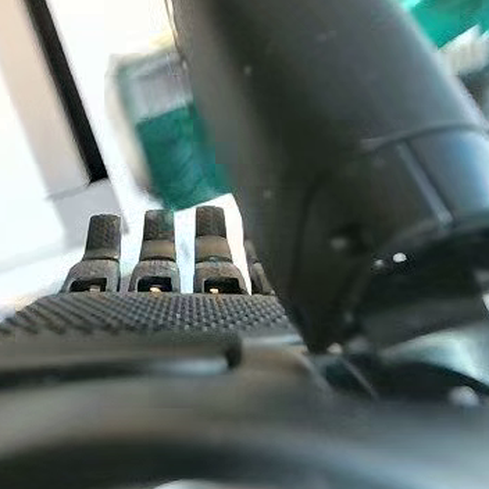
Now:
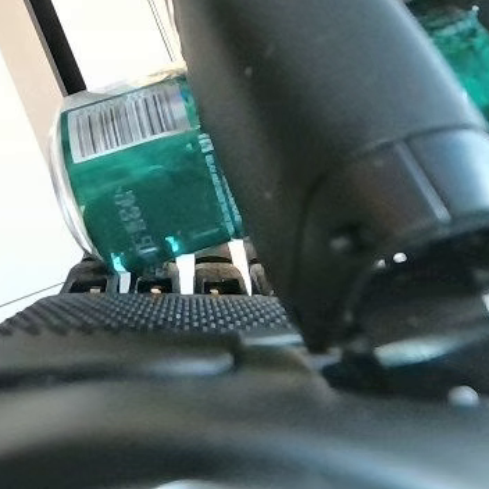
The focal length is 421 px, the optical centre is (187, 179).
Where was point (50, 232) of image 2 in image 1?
[11, 149]
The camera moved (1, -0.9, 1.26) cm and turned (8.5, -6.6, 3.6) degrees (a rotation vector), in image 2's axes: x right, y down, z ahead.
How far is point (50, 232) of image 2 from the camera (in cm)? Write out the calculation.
In image 1: (11, 149)
Lens distortion: small
With the camera's turn undone = (11, 149) rotated by (-8.5, 6.6, -3.6) degrees = (66, 221)
Shift in x = 66 − 50 = 16 px
Pixels from centre = 66 − 187 = -121 px
Depth = (focal length × move right − pixels from centre × move ahead) / shift = (421 × 1 − (-121) × 1.26) / 16 = (421 − (-152.46)) / 16 = 573.46 / 16 = 35.8 cm
